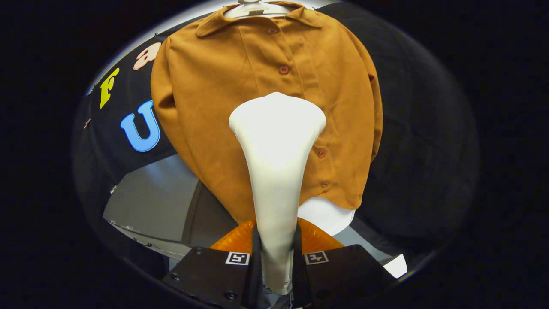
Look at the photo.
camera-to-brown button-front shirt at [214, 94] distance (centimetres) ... 17.8
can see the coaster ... No
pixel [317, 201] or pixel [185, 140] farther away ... pixel [317, 201]
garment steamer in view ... Yes
